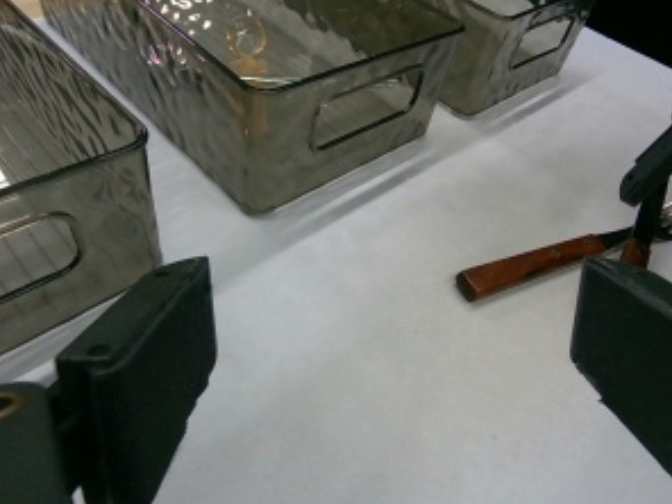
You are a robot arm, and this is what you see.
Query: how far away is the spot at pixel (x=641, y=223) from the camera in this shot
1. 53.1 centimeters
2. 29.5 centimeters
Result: 2.
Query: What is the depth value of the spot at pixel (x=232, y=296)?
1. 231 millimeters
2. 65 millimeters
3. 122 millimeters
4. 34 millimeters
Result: 1.
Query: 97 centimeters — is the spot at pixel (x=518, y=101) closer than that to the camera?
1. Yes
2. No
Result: 1.
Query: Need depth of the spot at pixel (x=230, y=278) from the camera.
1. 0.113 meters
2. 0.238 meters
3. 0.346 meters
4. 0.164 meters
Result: 2.
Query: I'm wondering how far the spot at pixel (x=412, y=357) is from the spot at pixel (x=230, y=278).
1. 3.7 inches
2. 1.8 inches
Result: 1.
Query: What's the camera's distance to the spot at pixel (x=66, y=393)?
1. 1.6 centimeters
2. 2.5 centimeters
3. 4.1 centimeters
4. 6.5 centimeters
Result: 4.
